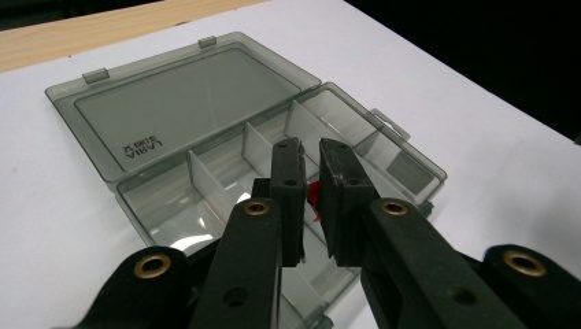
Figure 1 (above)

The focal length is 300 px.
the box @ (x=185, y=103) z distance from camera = 26.8 centimetres.
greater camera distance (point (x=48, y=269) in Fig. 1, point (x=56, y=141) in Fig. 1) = Point (x=56, y=141) in Fig. 1.
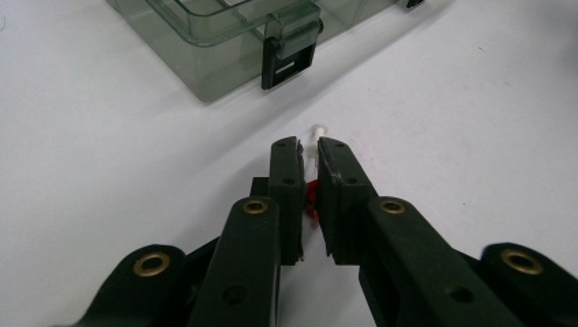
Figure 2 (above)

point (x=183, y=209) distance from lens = 9.8 centimetres.
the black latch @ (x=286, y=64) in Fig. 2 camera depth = 12.4 centimetres.
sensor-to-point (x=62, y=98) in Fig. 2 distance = 11.1 centimetres.
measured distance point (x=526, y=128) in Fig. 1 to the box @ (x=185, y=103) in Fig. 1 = 40.4 centimetres.
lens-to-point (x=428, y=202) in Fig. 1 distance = 21.4 centimetres.
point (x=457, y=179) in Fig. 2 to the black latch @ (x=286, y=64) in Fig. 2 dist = 8.8 centimetres.
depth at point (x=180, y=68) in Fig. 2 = 11.6 centimetres.
